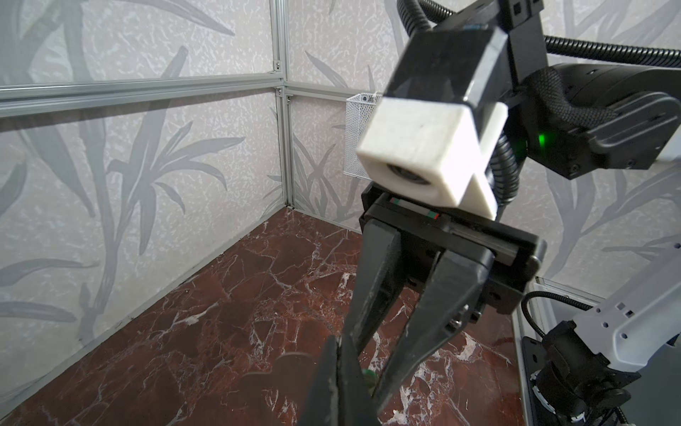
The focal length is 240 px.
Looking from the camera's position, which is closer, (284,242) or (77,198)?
(77,198)

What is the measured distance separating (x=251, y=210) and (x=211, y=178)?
0.18m

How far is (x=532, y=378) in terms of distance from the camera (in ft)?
1.38

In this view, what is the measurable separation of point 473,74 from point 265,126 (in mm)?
746

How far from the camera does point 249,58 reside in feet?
2.03

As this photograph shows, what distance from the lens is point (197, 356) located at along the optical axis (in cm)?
43.4

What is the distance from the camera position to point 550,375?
14.98 inches

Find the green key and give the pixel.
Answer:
[368,376]

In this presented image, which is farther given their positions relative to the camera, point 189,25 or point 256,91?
point 256,91

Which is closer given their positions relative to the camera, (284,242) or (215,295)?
(215,295)

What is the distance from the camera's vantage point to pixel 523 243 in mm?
116

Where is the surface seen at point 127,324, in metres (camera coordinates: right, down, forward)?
(-0.422, 0.209, 0.473)

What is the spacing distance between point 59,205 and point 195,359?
0.32 meters

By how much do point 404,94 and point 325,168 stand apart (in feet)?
2.44

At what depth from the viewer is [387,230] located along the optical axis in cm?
13.7

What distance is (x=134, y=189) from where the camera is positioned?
0.47 m

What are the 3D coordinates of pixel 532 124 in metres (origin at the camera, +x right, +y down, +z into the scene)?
(0.134, -0.057, 0.165)

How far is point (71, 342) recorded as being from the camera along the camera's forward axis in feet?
1.42
